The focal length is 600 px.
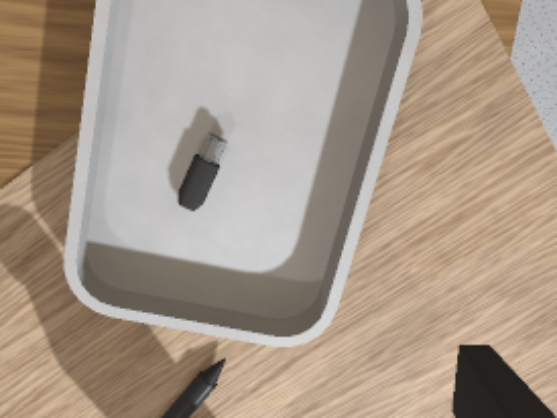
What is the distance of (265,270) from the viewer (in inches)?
15.27

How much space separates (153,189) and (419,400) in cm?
24.3

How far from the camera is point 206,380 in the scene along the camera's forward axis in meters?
0.395

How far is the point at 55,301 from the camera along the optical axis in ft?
1.263

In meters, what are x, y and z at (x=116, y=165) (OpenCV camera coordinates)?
(-0.098, -0.026, 0.361)

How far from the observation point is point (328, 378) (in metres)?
0.417

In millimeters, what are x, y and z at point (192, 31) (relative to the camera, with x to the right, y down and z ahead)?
(-49, -100, 345)

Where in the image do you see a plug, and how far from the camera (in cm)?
(202, 173), 35.4 cm

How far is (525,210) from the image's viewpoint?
0.394 meters

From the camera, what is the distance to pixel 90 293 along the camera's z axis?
1.169 ft

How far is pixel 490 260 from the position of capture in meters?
0.402

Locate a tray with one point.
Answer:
(246, 78)

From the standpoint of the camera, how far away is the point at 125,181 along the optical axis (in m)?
0.364

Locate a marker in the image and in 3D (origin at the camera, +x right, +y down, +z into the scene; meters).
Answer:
[181, 410], at (-0.066, 0.139, 0.398)
